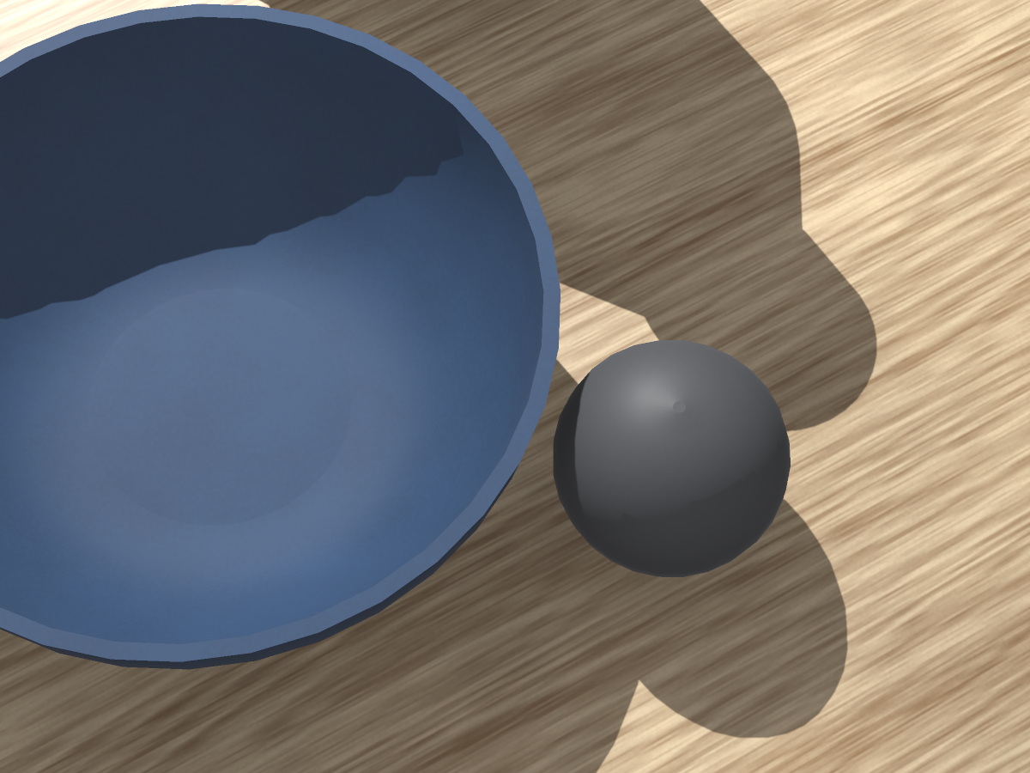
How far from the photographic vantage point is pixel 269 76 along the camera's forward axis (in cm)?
39.0

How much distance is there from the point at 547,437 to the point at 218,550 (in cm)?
6.6

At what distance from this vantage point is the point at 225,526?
1.238ft

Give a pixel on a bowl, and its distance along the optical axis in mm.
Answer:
(251, 332), 395 mm

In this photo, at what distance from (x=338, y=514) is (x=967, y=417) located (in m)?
0.123

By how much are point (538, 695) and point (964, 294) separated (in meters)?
0.119

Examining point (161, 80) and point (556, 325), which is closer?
point (556, 325)

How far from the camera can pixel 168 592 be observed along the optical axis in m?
0.367

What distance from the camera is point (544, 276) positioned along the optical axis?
1.167 ft

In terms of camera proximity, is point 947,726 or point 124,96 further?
point 124,96

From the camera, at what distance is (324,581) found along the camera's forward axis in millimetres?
364

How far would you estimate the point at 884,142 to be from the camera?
419 mm

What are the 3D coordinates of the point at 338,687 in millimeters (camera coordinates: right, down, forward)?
(-32, 55, 368)

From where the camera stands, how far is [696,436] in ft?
1.127

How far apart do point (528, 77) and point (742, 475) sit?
11.9cm

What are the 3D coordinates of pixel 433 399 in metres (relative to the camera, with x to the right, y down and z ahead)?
(-0.015, 0.003, 0.383)

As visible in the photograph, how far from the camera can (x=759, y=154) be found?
0.418m

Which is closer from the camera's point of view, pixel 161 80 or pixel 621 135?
pixel 161 80
